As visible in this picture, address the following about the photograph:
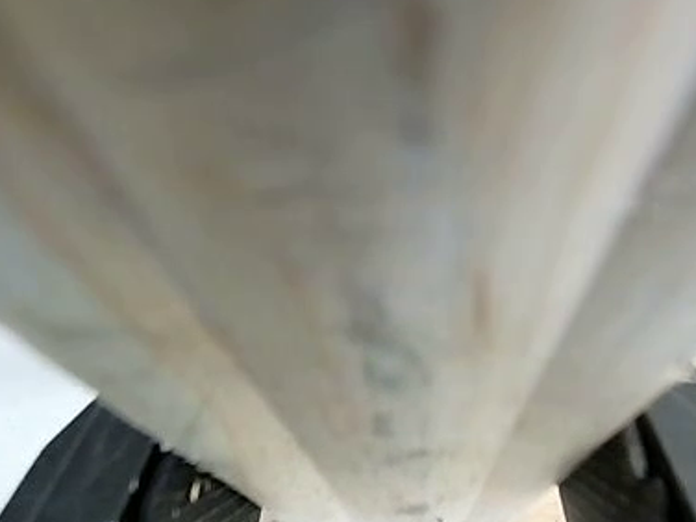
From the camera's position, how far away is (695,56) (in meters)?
0.04

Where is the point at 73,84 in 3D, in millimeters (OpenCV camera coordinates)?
(-18, -12, 40)

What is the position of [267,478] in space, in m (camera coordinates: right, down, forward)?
(-0.010, 0.027, 0.071)

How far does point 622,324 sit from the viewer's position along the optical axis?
5.2 cm

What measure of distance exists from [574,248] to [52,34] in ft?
0.13

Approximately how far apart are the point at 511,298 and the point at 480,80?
0.02 meters

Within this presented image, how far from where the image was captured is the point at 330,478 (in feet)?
0.23

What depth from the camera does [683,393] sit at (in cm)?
6.2

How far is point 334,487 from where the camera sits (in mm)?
71

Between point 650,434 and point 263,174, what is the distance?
0.05 meters

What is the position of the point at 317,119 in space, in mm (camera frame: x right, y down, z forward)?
(-2, -10, 40)

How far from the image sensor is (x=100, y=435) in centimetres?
6.8

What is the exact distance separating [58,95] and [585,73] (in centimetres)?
3.6

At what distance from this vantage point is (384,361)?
0.182 feet

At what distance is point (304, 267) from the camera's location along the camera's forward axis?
0.159 feet

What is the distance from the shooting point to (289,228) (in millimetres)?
46
